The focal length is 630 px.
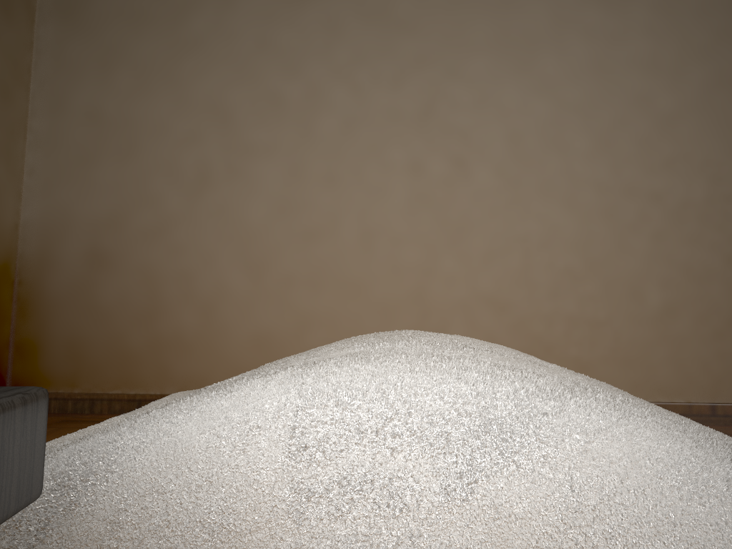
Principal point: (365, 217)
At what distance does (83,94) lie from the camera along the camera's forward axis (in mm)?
3358

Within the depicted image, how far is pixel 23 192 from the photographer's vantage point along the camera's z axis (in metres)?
3.31

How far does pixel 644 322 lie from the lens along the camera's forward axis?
296 cm

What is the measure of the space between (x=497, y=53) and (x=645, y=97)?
0.75 m

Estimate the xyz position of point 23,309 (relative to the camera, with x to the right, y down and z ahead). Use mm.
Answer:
(-1750, 472, 3229)

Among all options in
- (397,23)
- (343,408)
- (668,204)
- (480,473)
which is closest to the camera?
(480,473)

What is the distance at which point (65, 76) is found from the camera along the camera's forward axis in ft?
11.1

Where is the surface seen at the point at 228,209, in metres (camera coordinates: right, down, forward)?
(-0.70, -0.04, 3.21)

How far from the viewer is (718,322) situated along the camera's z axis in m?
2.93

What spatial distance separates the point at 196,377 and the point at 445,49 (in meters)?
2.06

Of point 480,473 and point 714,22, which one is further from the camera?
point 714,22

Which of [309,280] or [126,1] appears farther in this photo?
[126,1]

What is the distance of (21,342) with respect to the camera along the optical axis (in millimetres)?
3209

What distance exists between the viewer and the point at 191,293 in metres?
3.17

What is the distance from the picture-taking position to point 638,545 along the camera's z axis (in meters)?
0.33

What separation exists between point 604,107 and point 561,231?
2.16 ft

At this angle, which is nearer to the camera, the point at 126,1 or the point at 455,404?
the point at 455,404

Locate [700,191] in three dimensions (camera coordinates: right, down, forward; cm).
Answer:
(160, -12, 302)

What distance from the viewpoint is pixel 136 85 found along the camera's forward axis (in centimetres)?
334

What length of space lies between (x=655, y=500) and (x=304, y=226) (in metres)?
2.86

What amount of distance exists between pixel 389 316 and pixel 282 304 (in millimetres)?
533

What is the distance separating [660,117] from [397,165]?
1.30m

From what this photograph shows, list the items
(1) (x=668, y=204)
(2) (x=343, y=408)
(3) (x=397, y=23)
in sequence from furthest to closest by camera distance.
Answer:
1. (3) (x=397, y=23)
2. (1) (x=668, y=204)
3. (2) (x=343, y=408)
